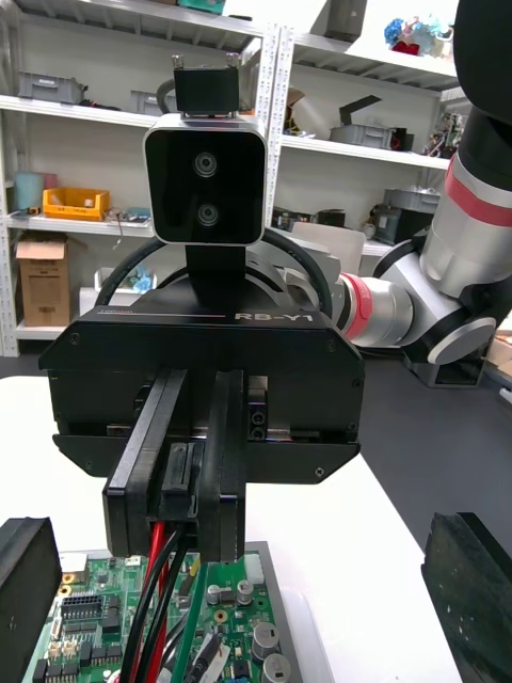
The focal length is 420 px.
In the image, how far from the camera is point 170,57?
2.43 metres

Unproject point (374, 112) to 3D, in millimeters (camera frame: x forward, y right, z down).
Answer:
(2705, 799, -1483)

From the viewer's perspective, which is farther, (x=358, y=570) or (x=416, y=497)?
(x=416, y=497)

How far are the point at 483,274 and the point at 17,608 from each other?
0.37m

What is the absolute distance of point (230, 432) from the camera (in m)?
0.11

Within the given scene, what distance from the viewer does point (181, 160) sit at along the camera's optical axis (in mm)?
145

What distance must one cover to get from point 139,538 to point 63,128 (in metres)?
3.02

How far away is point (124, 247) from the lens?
8.967ft

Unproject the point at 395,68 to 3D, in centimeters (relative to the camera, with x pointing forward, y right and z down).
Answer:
(235.9, 81.4, -154.6)

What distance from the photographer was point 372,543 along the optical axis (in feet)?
1.94

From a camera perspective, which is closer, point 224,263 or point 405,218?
point 224,263

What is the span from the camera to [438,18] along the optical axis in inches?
94.05

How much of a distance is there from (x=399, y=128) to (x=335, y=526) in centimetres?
265.9

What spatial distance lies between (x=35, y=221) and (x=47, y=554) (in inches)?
102.31

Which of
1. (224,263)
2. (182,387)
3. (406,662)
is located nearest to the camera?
(182,387)

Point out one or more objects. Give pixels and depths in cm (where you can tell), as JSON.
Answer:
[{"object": "strands", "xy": [160, 576]}, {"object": "green circuit board", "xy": [95, 624], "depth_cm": 30.0}]

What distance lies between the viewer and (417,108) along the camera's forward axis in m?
2.74

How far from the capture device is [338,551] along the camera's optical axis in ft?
1.87
